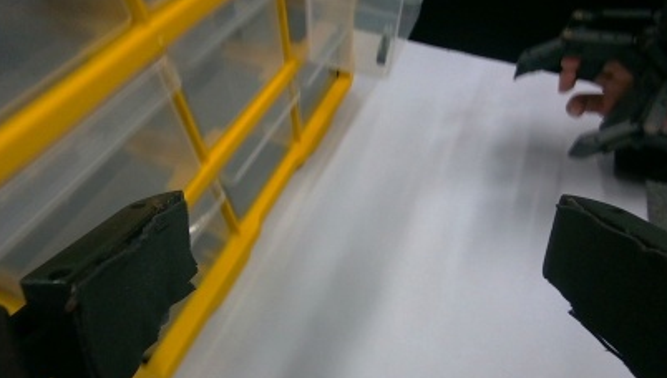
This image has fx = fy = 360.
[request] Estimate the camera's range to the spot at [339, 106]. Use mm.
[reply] Approximately 455 millimeters.
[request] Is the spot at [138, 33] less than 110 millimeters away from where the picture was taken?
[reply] No.
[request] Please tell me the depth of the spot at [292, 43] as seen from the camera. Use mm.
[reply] Approximately 301 millimeters.
